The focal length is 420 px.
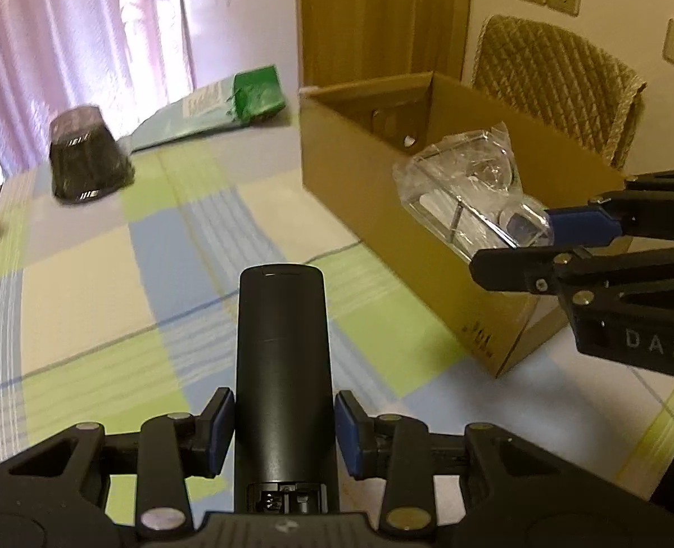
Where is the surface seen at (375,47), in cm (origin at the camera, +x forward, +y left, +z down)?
(83.3, -9.6, -50.1)

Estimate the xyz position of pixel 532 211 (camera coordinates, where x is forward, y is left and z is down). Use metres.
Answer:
(0.182, -0.093, -0.030)

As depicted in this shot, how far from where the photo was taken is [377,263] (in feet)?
1.413

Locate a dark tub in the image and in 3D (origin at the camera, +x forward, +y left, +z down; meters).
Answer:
(89, 163), at (0.480, 0.329, -0.155)

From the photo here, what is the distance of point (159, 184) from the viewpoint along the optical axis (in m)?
0.527

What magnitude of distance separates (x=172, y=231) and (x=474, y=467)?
44.2 centimetres

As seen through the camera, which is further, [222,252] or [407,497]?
[222,252]

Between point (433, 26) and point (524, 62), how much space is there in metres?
0.240

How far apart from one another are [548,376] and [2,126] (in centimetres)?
164.3

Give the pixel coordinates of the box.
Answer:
(370,185)

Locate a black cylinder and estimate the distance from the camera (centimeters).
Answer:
(283, 354), 15.4 centimeters

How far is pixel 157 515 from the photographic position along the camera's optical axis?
2.20 inches

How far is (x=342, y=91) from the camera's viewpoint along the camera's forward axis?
1.510ft

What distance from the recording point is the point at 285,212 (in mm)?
486

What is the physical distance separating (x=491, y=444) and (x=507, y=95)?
982mm

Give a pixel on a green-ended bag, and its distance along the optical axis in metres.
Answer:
[212,107], 0.622 metres

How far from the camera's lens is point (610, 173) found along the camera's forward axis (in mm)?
358

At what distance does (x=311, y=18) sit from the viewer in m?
0.710

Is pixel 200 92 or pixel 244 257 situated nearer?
pixel 244 257

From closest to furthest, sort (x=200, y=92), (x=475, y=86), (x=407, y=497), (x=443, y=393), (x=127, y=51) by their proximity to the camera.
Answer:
(x=407, y=497), (x=443, y=393), (x=200, y=92), (x=475, y=86), (x=127, y=51)

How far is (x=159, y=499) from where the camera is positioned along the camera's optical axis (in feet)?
0.198
